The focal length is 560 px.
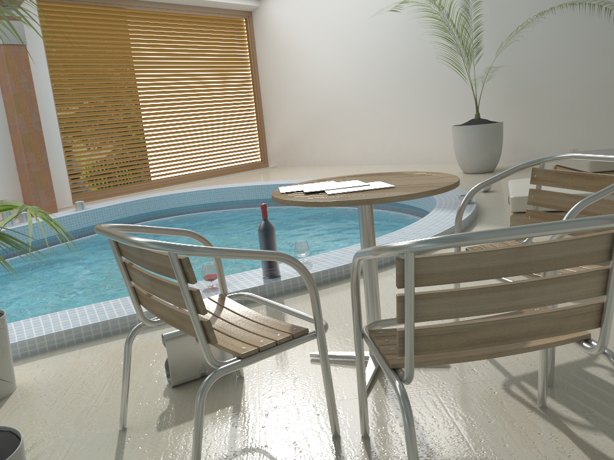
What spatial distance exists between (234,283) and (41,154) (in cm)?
532

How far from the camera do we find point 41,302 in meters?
4.43

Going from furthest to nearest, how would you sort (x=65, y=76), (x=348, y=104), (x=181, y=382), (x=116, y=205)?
(x=348, y=104) → (x=65, y=76) → (x=116, y=205) → (x=181, y=382)

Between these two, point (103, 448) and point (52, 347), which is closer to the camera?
point (103, 448)

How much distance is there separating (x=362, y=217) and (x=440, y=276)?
0.89 m

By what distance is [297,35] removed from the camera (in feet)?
33.4

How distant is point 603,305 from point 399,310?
1.67 feet

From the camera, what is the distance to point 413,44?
345 inches

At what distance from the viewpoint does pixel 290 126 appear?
35.3 ft

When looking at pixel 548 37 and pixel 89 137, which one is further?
pixel 89 137

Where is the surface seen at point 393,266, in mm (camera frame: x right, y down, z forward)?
(551, 231, 3555)

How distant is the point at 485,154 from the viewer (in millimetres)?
7232

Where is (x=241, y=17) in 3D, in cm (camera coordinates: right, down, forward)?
(-125, -403, 1058)

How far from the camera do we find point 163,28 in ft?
31.3

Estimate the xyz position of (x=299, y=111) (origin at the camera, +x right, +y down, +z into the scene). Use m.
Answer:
(-0.14, -2.24, 10.54)

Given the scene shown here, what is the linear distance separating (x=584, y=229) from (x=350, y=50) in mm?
8911

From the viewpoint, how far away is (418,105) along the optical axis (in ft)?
29.3

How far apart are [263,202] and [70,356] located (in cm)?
554

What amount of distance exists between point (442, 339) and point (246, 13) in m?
10.4

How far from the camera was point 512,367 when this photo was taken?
6.88 feet

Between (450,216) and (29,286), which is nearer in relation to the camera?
(450,216)

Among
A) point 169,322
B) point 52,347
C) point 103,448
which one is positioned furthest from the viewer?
point 52,347

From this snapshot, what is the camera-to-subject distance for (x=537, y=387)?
1.94 meters
